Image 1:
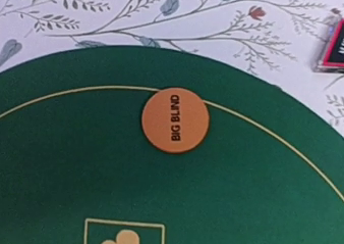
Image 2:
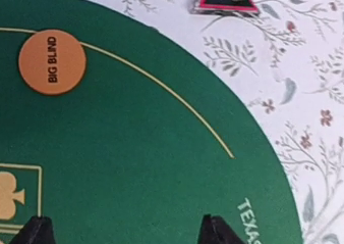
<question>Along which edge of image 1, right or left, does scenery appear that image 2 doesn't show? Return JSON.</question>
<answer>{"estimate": "left"}</answer>
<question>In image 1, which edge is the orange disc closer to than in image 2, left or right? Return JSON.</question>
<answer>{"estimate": "right"}</answer>
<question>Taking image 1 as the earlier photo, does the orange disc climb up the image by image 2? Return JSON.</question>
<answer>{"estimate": "yes"}</answer>
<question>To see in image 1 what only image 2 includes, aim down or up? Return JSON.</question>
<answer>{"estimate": "down"}</answer>
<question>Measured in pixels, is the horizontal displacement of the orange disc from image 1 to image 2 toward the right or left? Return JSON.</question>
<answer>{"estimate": "left"}</answer>
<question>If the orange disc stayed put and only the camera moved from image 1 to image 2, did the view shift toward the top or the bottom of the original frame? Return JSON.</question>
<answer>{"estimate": "the bottom"}</answer>
